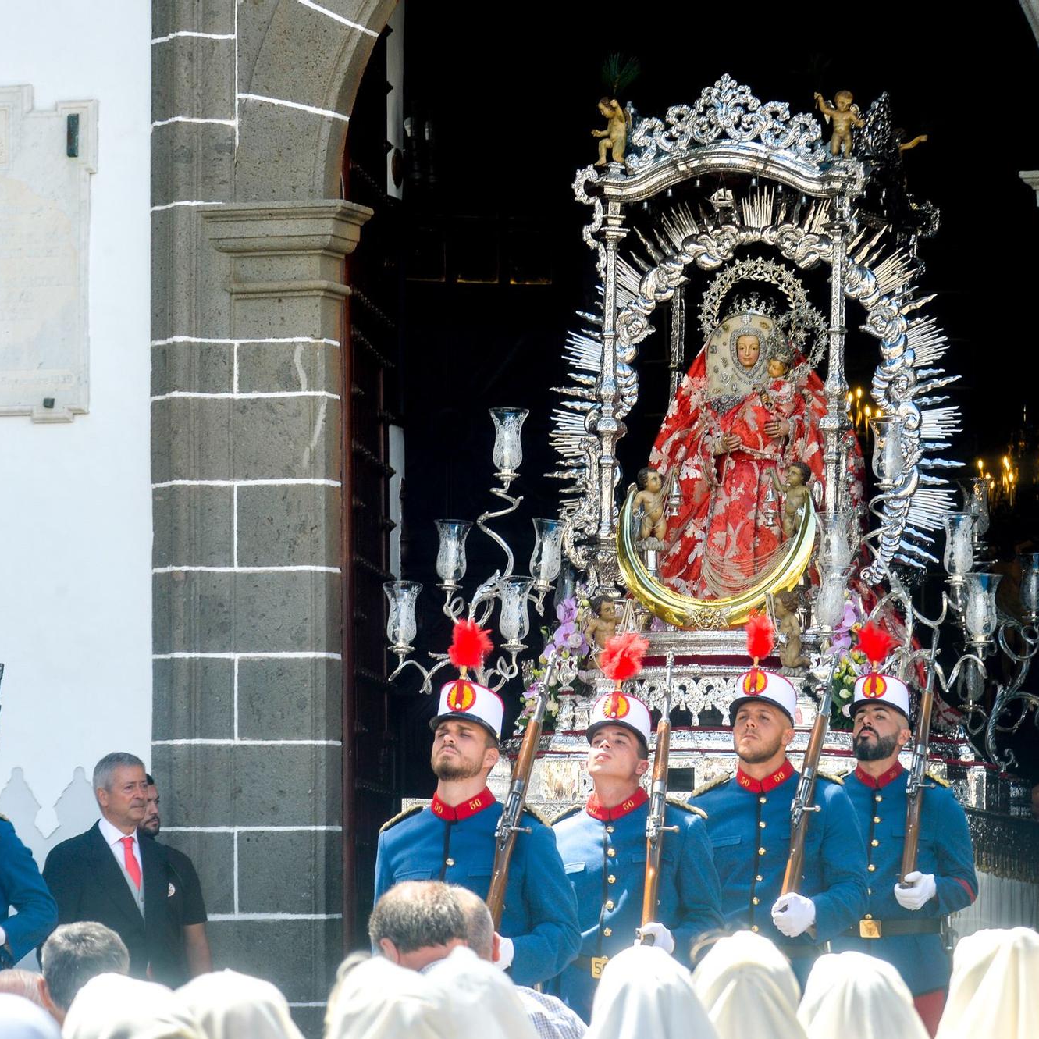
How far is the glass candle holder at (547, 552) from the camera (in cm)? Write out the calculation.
Edge pixels: (549, 518), (544, 586)
Real size ≈ 26.5 cm
Size in the image = √((549 − 544)² + (586 − 518)²) = 68 px
Focal length ≈ 5520 px
Distance from the camera = focal length × real size / size in the image = 5520 × 26.5 / 68 = 2151.2 cm
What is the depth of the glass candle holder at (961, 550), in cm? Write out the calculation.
Edge pixels: (960, 512), (958, 579)
Real size ≈ 25.3 cm
Size in the image = √((960 − 958)² + (579 − 512)²) = 67 px
Distance from the camera = focal length × real size / size in the image = 5520 × 25.3 / 67 = 2084.4 cm
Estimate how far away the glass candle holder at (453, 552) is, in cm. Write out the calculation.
Edge pixels: (453, 518), (453, 585)
Real size ≈ 25.4 cm
Size in the image = 585 − 518 = 67 px
Distance from the camera = focal length × real size / size in the image = 5520 × 25.4 / 67 = 2092.7 cm
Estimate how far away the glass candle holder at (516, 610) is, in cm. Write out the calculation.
Edge pixels: (517, 575), (511, 644)
Real size ≈ 25.9 cm
Size in the image = √((517 − 511)² + (644 − 575)²) = 69 px
Distance from the camera = focal length × real size / size in the image = 5520 × 25.9 / 69 = 2072.0 cm
